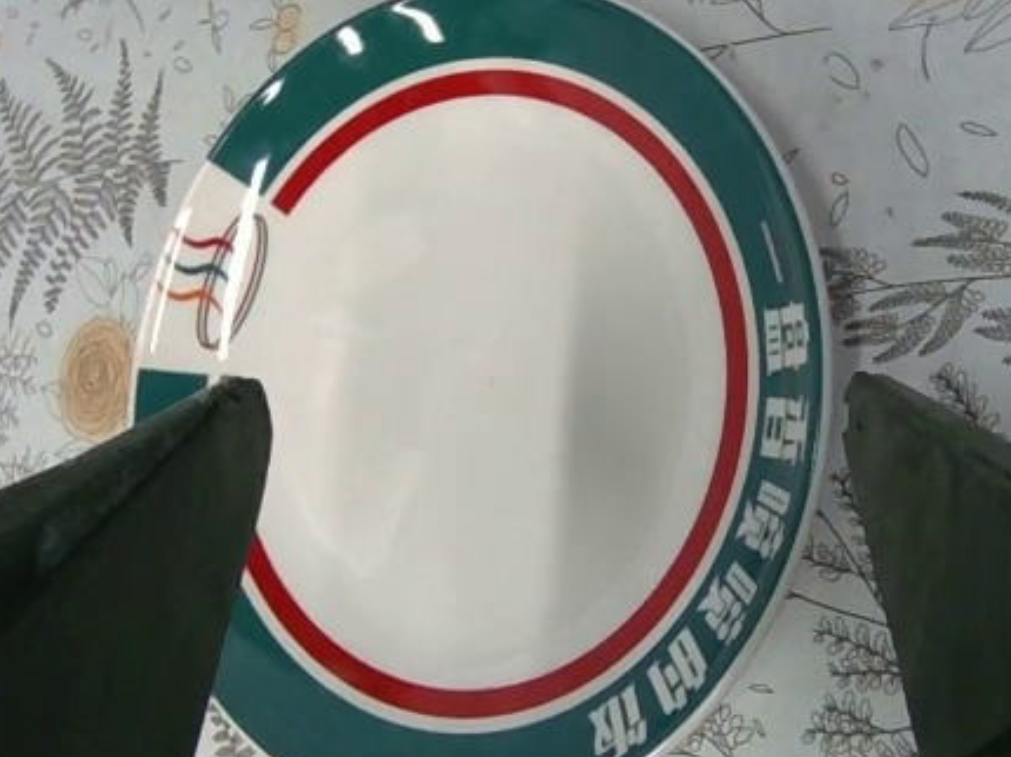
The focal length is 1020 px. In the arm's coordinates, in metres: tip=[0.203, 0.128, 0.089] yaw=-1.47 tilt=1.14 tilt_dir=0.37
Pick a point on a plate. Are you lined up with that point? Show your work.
Plate: at (490, 252)
Spot straight below the gripper: (738, 422)
Error right in the picture ~ -0.070 m
Error up in the picture ~ 0.046 m
Picture right, in the arm's axes = (cos(yaw), sin(yaw)) = (cos(-1.47), sin(-1.47)) = (0.101, -0.995)
Picture up, in the arm's axes = (-sin(yaw), cos(yaw)) = (0.995, 0.101)
Move = error right * picture right + error up * picture up = -0.070 * (0.101, -0.995) + 0.046 * (0.995, 0.101) = (0.039, 0.074) m
New position = tip + move = (0.203, 0.128) + (0.039, 0.074) = (0.242, 0.202) m
Distance to move = sqrt(0.039**2 + 0.074**2) = 0.084 m
Lined up (within 0.02 m)? 0.084 >= 0.02, so no
